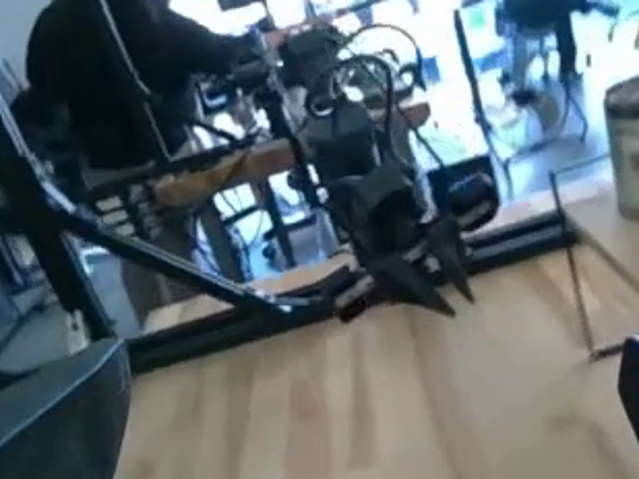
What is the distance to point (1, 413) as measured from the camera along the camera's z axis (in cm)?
7.7

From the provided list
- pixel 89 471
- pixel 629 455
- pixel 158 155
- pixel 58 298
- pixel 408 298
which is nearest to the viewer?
pixel 89 471

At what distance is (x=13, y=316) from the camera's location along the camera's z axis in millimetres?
3599

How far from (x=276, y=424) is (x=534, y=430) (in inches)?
9.83

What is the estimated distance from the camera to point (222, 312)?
2.910ft

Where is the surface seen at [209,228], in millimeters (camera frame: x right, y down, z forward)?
(-317, -31, 1961)

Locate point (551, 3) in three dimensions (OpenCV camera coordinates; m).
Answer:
(1.172, -1.195, 3.411)

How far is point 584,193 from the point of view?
566 mm

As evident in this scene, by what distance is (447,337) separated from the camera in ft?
2.297

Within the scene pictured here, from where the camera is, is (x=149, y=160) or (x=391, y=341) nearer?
(x=391, y=341)

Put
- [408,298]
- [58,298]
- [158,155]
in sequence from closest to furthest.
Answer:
[408,298] < [58,298] < [158,155]

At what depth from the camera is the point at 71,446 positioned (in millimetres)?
85

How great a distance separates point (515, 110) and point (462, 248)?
3063mm

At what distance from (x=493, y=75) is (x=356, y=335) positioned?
3.030 metres

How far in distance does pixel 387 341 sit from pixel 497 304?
12.5 cm

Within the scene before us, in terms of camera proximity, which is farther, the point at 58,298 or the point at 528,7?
the point at 528,7

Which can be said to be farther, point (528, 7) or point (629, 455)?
point (528, 7)

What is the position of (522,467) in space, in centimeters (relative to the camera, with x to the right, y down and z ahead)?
(15.4, 17.4, 50.2)

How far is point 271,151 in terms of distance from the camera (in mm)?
1802

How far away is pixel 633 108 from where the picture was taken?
461 millimetres

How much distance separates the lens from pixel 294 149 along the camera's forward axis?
178.5cm

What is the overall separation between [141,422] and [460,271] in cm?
38.9

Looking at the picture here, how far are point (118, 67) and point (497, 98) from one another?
215.0cm
